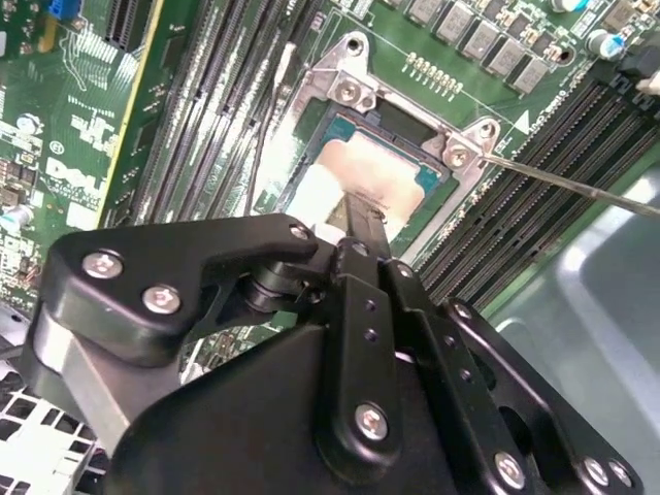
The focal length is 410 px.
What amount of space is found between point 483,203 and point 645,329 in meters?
0.07

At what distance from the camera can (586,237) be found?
17.1 centimetres

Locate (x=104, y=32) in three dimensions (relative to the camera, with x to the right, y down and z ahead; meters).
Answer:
(-0.075, -0.072, 0.136)

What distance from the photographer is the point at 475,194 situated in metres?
0.16

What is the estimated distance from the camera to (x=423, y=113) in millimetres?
143

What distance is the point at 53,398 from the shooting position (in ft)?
0.25

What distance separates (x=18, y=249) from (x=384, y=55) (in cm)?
18.2

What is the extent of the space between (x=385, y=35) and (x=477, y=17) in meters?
0.03

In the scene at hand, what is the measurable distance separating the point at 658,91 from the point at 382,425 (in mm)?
136

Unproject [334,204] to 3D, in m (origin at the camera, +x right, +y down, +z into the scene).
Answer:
(0.002, -0.016, 0.160)

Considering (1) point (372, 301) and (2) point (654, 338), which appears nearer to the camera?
(1) point (372, 301)

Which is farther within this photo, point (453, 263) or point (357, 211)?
point (453, 263)

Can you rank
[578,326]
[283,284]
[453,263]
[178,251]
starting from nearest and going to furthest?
1. [178,251]
2. [283,284]
3. [578,326]
4. [453,263]

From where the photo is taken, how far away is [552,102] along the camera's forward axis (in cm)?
14.3

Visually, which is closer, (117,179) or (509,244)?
(117,179)

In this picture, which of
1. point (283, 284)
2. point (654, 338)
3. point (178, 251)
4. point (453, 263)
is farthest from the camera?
point (453, 263)

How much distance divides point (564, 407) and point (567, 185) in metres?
0.06

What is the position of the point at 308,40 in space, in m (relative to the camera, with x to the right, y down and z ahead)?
(-0.007, -0.068, 0.135)

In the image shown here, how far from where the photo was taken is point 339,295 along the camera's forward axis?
93 millimetres

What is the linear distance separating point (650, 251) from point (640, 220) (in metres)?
0.01

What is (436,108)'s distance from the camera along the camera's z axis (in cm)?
14.6

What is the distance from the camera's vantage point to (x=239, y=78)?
14.1cm

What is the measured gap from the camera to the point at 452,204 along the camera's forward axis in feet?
0.54
